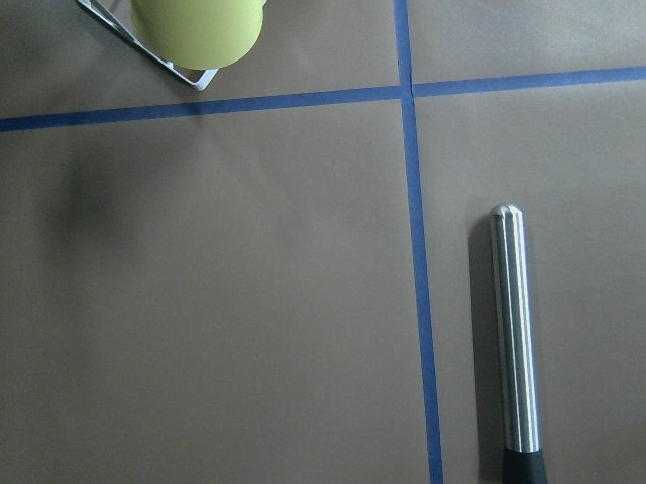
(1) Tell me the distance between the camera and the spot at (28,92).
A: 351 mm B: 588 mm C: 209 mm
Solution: A: 351 mm
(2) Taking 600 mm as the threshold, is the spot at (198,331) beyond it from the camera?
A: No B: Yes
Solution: A: No
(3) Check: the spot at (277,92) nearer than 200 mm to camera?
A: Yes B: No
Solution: B: No
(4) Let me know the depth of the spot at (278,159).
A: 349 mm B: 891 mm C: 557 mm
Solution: A: 349 mm
